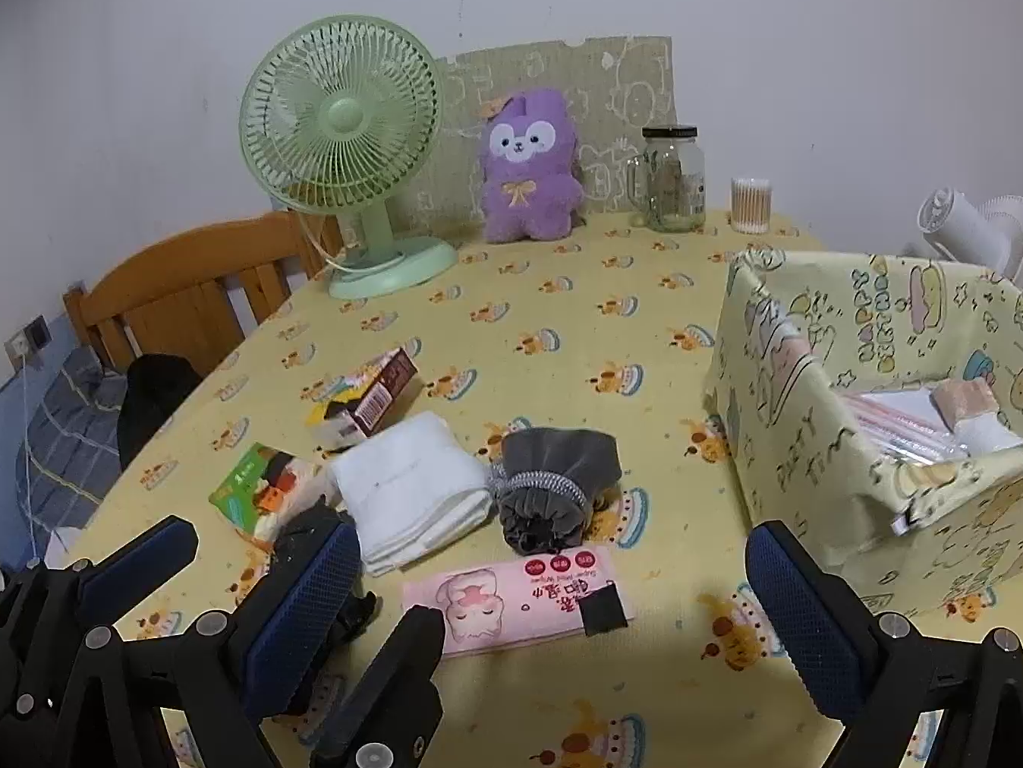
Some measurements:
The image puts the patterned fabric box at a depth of 0.13 m.
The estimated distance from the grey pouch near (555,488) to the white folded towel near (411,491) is 0.07 m.
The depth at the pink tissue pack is 0.18 m.
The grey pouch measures 0.05 m across.
